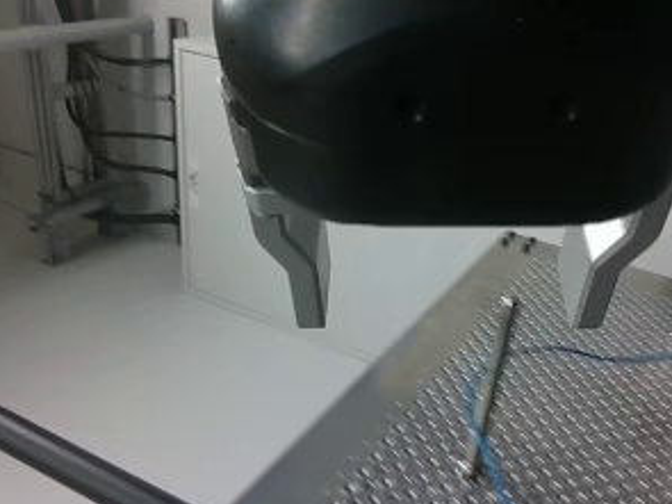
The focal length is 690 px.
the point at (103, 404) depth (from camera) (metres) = 1.6
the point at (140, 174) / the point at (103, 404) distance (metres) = 0.9
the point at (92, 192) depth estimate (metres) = 2.2
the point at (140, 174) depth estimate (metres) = 2.2
